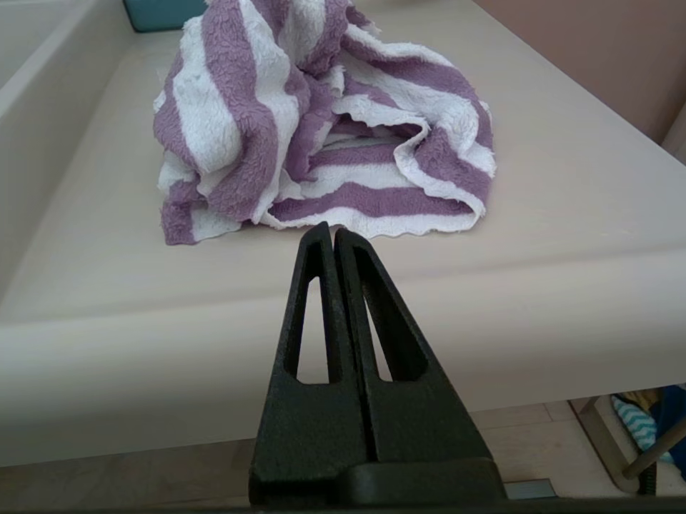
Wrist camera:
- So how far away from us is the towel @ (316, 121) in this picture (metres)?
- 0.257 m.
- distance from camera to the spot at pixel (466, 38) (metres)?
- 0.432 m.
- how far past the spot at pixel (304, 111) is the spot at pixel (493, 76), depth-wise
Answer in metres.
- 0.122 m.
- how far away is the spot at pixel (426, 118) from the camera in this shot
Answer in metres.
- 0.283 m.
- What distance is there between the towel @ (316, 121) and the spot at pixel (361, 52) (metres)?
- 0.060 m.
- Range to the spot at pixel (361, 52) (metres)?
- 0.281 m.
